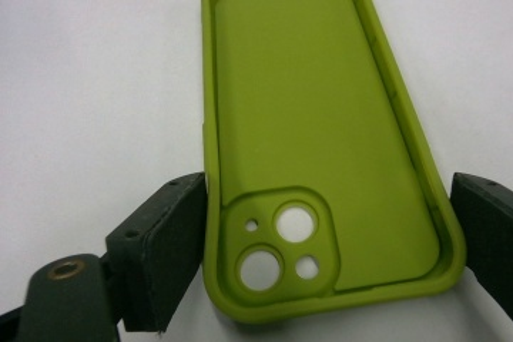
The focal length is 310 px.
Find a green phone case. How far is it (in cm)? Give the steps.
Location: (315, 146)
Edge pixels: (205, 161), (431, 160)
Span in pixels = sqrt((431 - 205)^2 + (161 - 160)^2) = 226 px
Real span: about 6.9 cm
Distance from the camera = focal length * real span / span in pixels = 310 * 6.9 / 226 = 9.5 cm
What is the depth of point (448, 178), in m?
0.094
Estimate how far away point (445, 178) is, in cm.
9.4
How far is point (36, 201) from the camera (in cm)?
10.6
